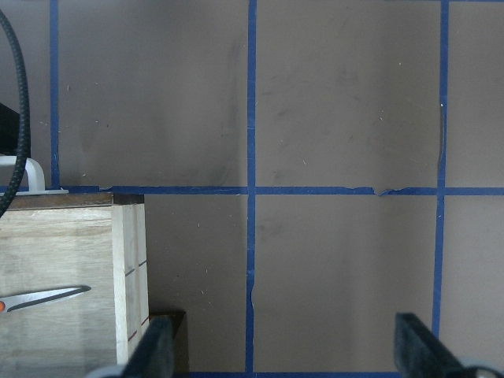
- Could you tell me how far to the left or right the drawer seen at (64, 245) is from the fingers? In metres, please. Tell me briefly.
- Taken left-right from the claw, the drawer seen at (64, 245) is located 0.191 m left.
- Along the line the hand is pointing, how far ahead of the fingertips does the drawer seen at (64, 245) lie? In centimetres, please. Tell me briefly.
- The gripper's remaining advance to be level with the drawer seen at (64, 245) is 17.8 cm.
